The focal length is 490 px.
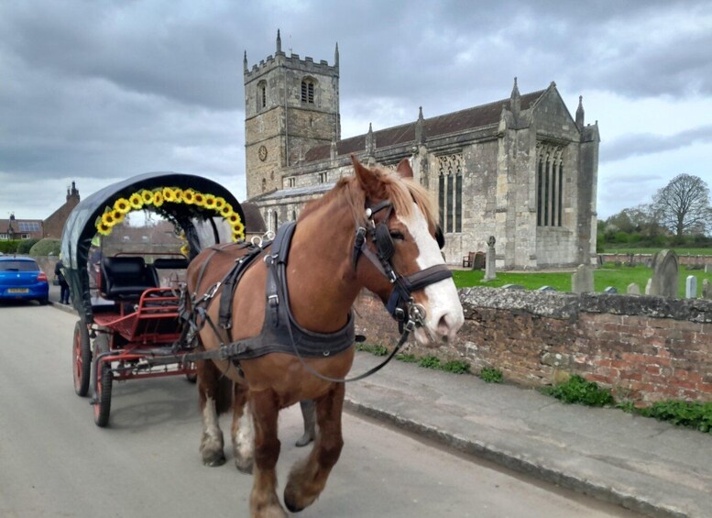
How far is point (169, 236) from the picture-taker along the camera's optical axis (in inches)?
254

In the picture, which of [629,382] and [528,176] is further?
[528,176]

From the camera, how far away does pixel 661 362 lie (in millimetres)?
4809

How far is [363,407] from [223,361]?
8.01ft

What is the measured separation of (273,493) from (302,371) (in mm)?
885

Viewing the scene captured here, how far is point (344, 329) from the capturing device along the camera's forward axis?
2.83 m

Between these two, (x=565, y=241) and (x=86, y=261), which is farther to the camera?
(x=565, y=241)

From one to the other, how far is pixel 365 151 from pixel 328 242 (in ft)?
117

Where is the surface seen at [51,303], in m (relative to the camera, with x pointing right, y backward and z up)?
(-10.60, -17.14, -1.53)

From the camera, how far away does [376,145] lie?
39969mm

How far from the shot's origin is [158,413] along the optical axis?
5.44m

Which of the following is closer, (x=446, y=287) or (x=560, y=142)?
(x=446, y=287)

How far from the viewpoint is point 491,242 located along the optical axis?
2278 centimetres

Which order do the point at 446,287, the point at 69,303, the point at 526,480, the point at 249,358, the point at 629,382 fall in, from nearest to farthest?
the point at 446,287 → the point at 249,358 → the point at 526,480 → the point at 629,382 → the point at 69,303

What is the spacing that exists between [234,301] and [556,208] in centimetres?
3112

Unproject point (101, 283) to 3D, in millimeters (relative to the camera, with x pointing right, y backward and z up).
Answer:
(-3120, -6027, -303)

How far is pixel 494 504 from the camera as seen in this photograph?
138 inches

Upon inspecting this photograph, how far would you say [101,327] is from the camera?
542 centimetres

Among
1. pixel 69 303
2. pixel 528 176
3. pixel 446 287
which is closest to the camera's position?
pixel 446 287

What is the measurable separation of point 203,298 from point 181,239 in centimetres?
280

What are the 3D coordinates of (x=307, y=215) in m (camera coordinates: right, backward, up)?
(-0.29, -2.93, 0.26)

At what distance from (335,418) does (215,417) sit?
174 centimetres

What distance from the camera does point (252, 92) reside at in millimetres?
56656
